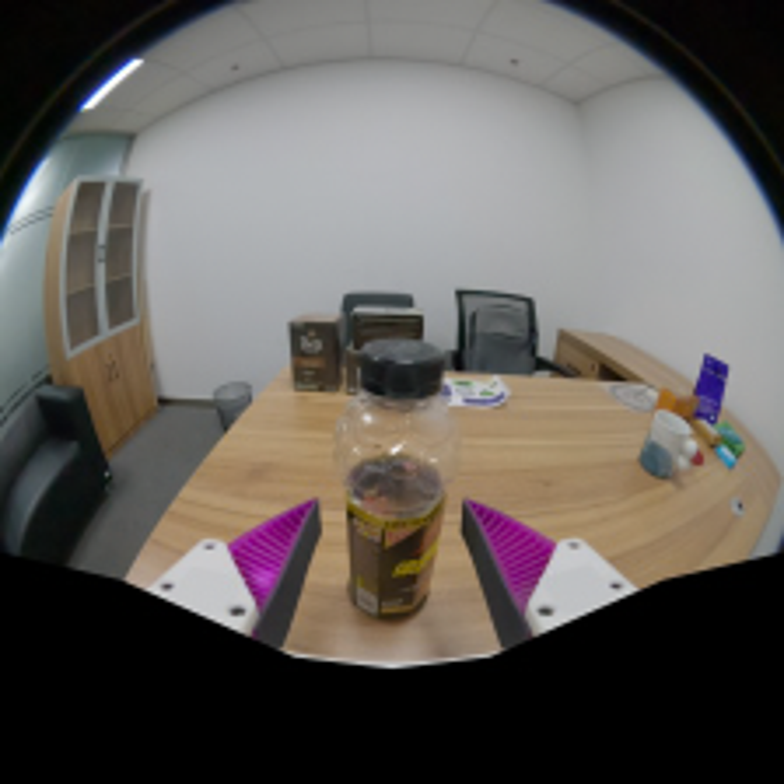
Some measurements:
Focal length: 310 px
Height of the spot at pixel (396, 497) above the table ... 16.0 cm
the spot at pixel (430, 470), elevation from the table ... 17.5 cm
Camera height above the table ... 26.8 cm
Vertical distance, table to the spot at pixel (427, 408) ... 20.2 cm
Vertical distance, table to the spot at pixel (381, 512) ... 14.6 cm
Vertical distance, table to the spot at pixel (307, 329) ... 13.6 cm
